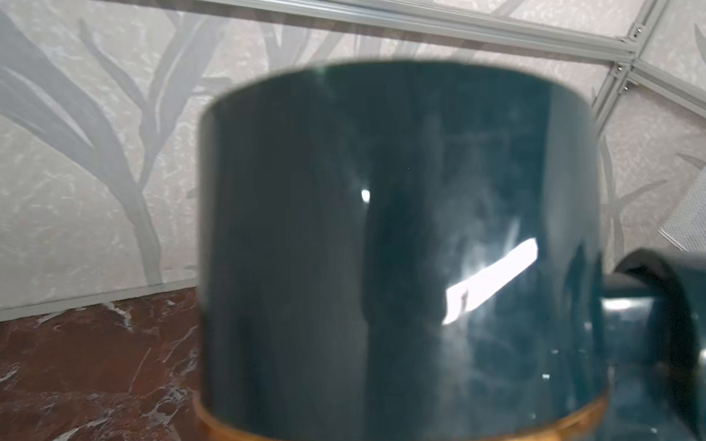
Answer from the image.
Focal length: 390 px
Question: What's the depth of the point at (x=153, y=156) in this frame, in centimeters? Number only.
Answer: 54.3

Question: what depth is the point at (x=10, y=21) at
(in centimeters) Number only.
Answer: 42.9

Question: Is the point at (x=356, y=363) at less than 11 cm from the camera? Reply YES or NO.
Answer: YES

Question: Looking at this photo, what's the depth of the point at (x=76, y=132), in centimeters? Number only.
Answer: 50.0

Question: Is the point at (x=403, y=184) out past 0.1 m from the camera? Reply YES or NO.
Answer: NO

